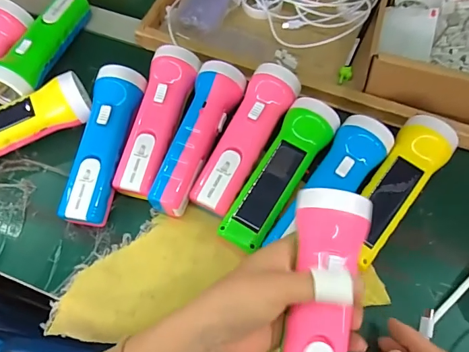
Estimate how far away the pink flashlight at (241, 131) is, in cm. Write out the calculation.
Endpoints: (285, 67), (205, 208)
True size ≈ 16.4 cm
Size in the image = √((285 - 205)² + (208 - 67)²) = 162 px
Focal length ≈ 390 px
Depth = focal length × true size / size in the image = 390 × 16.4 / 162 = 39.5 cm
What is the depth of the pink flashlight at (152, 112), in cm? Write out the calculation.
Endpoints: (180, 47), (132, 196)
True size ≈ 16.3 cm
Size in the image = √((180 - 132)² + (196 - 47)²) = 157 px
Depth = focal length × true size / size in the image = 390 × 16.3 / 157 = 40.5 cm
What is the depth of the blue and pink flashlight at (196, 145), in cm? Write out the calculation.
Endpoints: (228, 63), (166, 214)
True size ≈ 16.4 cm
Size in the image = √((228 - 166)² + (214 - 63)²) = 163 px
Depth = focal length × true size / size in the image = 390 × 16.4 / 163 = 39.2 cm
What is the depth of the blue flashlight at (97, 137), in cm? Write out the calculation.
Endpoints: (125, 66), (79, 224)
True size ≈ 16.7 cm
Size in the image = √((125 - 79)² + (224 - 66)²) = 165 px
Depth = focal length × true size / size in the image = 390 × 16.7 / 165 = 39.5 cm
